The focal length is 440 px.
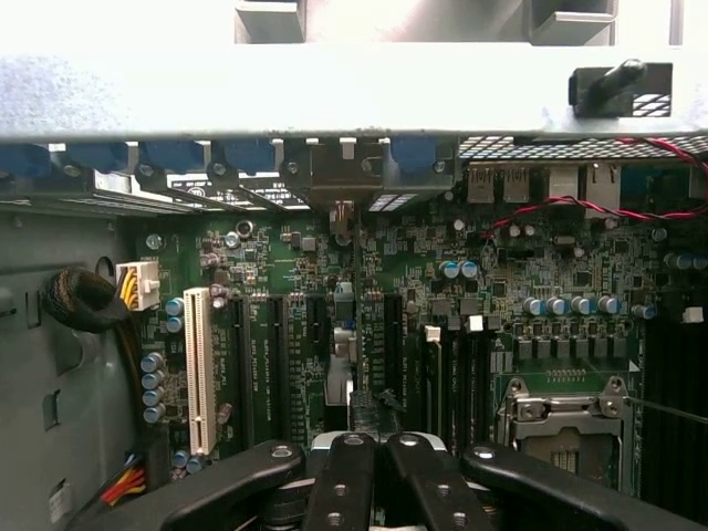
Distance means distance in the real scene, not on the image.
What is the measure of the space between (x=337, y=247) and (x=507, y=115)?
157 mm

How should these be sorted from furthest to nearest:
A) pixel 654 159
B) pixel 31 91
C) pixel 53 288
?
pixel 654 159 → pixel 53 288 → pixel 31 91

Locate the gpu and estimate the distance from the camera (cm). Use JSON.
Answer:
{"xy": [341, 366], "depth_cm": 17.4}

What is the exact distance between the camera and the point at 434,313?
0.231 metres

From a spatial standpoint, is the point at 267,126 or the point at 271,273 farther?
the point at 271,273

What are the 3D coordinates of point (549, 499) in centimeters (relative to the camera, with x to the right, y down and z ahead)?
(3.7, 4.4, 8.2)

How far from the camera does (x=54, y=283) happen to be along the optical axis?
17.0cm

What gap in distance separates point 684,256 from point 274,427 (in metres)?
0.239

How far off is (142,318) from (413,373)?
14.9 centimetres

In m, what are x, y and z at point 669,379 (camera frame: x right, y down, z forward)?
(0.175, 0.061, 0.238)

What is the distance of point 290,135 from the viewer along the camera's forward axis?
0.268 ft

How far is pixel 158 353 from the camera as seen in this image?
0.234 metres

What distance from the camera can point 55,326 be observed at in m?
0.178

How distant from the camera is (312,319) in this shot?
0.752ft

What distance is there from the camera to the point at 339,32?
24.0cm

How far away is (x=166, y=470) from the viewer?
22.6 centimetres

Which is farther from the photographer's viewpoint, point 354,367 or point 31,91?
point 354,367

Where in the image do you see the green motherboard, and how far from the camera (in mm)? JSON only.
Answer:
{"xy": [552, 278], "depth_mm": 234}

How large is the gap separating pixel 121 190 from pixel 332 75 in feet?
0.298
